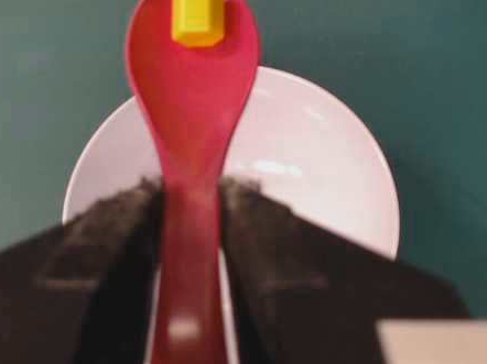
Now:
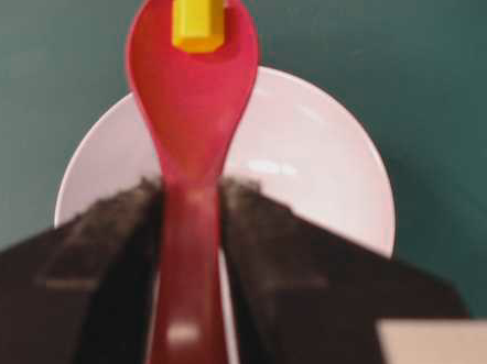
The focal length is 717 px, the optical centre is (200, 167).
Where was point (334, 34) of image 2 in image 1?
[338, 35]
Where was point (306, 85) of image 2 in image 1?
[311, 86]
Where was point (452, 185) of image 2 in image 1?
[455, 185]
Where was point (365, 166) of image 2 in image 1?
[369, 167]
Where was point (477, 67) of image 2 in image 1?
[480, 68]
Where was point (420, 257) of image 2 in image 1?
[423, 257]
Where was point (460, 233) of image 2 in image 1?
[462, 233]
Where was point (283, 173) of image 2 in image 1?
[288, 173]
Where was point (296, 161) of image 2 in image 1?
[301, 161]
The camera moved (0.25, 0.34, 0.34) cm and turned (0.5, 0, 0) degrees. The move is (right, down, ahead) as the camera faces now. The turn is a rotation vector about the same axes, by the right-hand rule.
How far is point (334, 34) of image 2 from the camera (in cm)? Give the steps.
Match in image 1: (338, 35)
Lens distortion: small
Corrected for the turn = (338, 35) rotated by (-0.5, 0, 0) degrees = (338, 41)
Disparity in y = 41 - 34 = 7 px, too small to triangulate
Depth by eye ~ 42.2 cm
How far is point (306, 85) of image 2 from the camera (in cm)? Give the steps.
Match in image 1: (311, 86)
Lens distortion: small
Corrected for the turn = (311, 86) rotated by (-0.5, 0, 0) degrees = (311, 92)
Disparity in y = 92 - 85 = 7 px, too small to triangulate
Depth by eye ~ 33.4 cm
